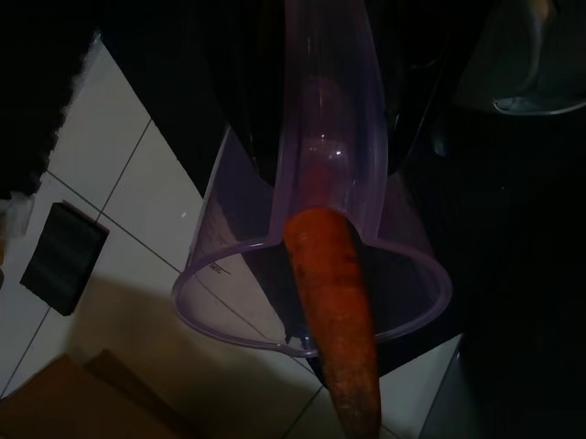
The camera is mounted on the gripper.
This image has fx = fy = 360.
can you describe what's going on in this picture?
it's a dim view looking down past a see-through purple plastic container, with an orange carrot in front of it. below there's a pale tiled floor with a dark rectangular thing on the left and something brown in the bottom left corner. the right side is mostly dark, with a bit of something shiny near the top.

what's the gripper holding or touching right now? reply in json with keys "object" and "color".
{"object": "see-through plastic container", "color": "purple"}

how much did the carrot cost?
there's no way to tell its price from the photo.

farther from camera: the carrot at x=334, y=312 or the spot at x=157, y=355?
spot at x=157, y=355

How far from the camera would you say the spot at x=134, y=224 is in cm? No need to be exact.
81

